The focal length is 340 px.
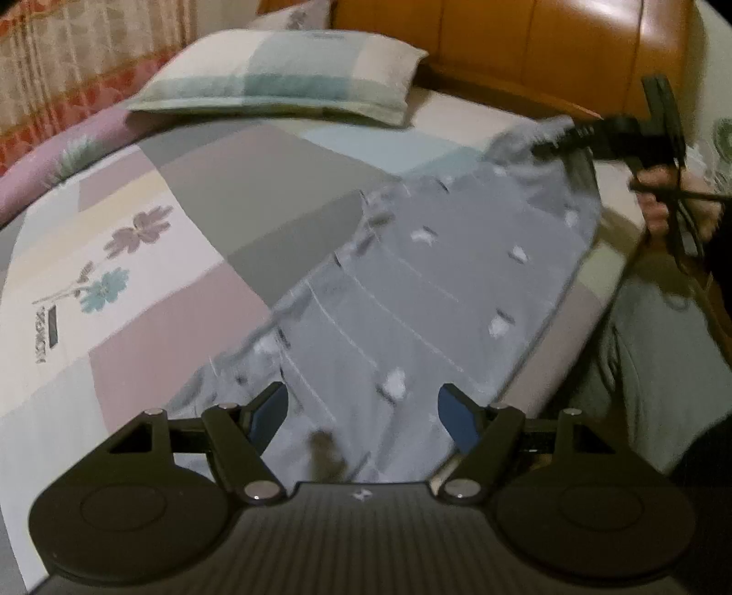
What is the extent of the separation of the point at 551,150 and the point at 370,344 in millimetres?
300

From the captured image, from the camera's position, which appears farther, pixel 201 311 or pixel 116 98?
pixel 116 98

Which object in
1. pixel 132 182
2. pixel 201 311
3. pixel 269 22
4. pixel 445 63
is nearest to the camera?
pixel 201 311

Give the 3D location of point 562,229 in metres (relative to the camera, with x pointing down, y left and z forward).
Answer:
(-0.093, -0.236, 0.347)

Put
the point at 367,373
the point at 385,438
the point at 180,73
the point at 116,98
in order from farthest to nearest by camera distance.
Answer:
1. the point at 116,98
2. the point at 180,73
3. the point at 367,373
4. the point at 385,438

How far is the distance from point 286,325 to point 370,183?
240 mm

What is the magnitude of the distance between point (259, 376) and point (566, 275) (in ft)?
0.963

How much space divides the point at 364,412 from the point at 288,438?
5.1 centimetres

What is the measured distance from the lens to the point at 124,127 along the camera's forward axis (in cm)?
62.0

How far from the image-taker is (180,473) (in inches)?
2.42

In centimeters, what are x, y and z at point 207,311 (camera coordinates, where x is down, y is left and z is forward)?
(0.2, 13.6, 27.8)

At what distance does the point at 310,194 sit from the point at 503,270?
0.240 m

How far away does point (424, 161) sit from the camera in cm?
45.6

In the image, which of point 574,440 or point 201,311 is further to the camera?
point 201,311

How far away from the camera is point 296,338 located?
251 mm

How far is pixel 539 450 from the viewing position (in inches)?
3.39

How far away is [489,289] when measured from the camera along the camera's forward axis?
28.3cm

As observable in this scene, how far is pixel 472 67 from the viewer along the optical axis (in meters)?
0.687

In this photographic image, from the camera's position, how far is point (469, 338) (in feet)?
0.815

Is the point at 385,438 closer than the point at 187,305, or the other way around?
the point at 385,438

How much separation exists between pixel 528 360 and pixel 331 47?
0.675 m

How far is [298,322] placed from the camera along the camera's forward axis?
26.1cm

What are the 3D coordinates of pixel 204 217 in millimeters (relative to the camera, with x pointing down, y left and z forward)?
(-113, 196, 380)
